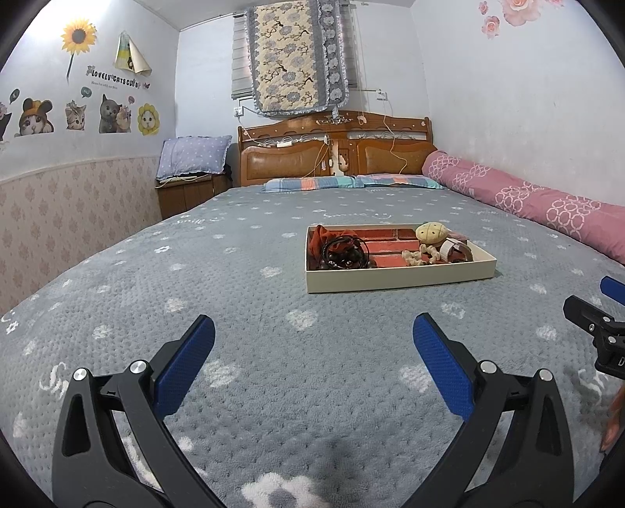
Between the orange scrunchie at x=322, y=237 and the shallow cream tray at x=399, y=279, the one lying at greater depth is the orange scrunchie.
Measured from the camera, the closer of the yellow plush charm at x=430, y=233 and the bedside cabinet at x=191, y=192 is the yellow plush charm.
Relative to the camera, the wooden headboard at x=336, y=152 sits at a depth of 193.3 cm.
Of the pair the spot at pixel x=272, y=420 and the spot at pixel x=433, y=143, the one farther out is the spot at pixel x=433, y=143.
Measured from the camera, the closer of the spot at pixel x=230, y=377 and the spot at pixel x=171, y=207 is the spot at pixel x=230, y=377.
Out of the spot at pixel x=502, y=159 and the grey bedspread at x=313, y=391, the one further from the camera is the spot at pixel x=502, y=159.
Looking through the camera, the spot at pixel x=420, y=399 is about 15.8 cm away.
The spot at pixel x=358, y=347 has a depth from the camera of 23.5 cm.
